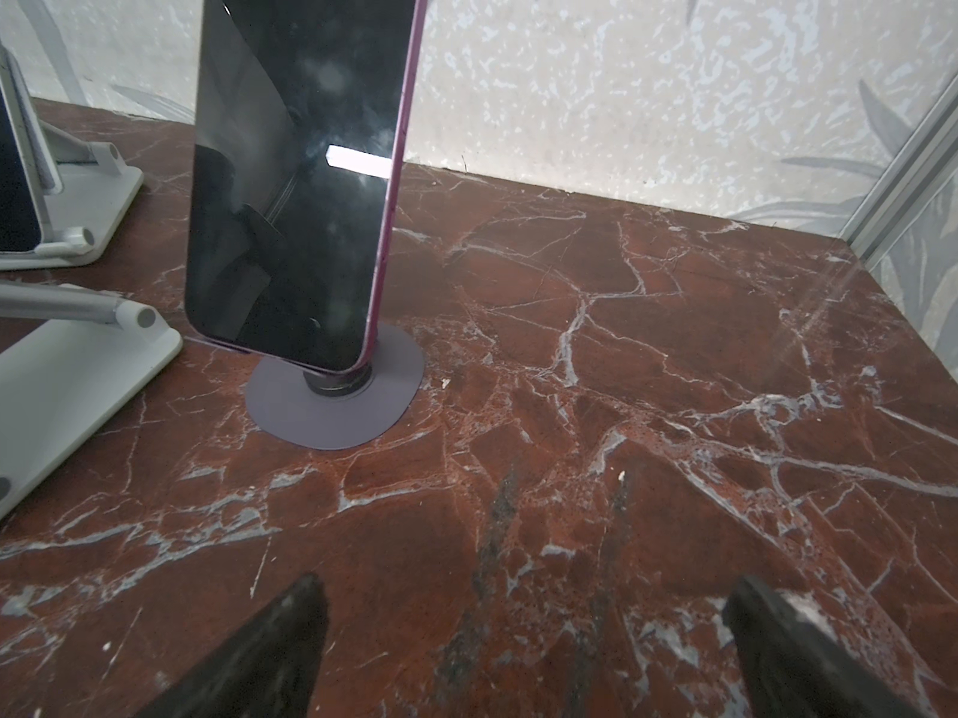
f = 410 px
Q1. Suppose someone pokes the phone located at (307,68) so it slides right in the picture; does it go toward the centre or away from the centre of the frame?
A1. toward the centre

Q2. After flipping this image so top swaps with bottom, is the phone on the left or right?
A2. left

